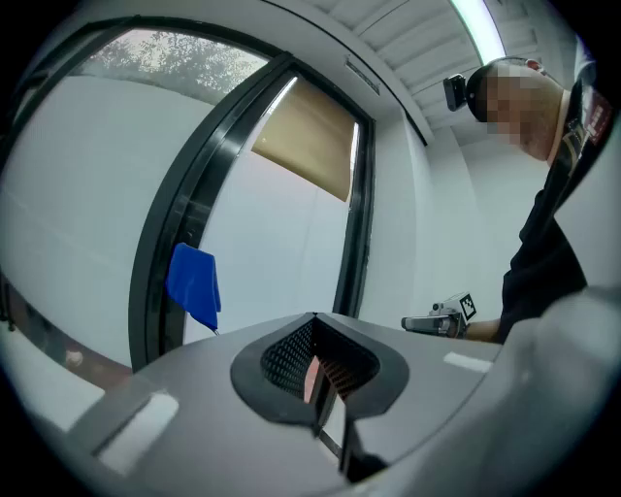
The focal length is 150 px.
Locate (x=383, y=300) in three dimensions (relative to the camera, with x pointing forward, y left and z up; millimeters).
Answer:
(713, -381, -295)

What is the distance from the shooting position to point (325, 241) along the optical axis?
76.9cm

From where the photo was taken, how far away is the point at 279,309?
627 millimetres

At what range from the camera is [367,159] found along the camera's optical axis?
0.956m

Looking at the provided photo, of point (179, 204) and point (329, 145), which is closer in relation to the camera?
point (179, 204)

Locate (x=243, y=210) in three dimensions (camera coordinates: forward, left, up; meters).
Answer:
(0.560, 0.285, 0.145)

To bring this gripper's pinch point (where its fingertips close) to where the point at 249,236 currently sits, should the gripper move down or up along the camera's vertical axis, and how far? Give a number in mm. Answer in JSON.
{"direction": "up", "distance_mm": 91}

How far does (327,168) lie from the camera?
2.542ft

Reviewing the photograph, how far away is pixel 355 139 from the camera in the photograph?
3.091 ft

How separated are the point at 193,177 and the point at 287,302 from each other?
653mm

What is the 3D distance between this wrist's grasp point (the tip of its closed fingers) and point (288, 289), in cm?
57.8

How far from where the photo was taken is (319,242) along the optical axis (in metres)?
0.751

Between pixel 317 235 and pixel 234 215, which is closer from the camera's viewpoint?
pixel 234 215

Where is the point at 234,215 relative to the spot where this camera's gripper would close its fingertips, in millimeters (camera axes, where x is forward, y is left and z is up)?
(430, 321, 171)

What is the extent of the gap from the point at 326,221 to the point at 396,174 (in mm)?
579

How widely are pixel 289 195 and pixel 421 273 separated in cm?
82.3

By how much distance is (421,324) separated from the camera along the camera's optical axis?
0.777 ft

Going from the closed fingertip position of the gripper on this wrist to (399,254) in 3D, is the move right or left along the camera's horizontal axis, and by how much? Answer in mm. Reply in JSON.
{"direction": "right", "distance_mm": 454}

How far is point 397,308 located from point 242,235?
81.6cm

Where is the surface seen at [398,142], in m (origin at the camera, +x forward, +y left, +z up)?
(0.855, -0.631, 0.761)

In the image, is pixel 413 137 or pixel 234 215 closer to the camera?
pixel 234 215

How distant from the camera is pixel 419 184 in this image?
2.638ft

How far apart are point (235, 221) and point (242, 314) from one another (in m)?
0.385

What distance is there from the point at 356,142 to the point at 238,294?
1233mm

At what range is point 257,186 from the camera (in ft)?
1.930
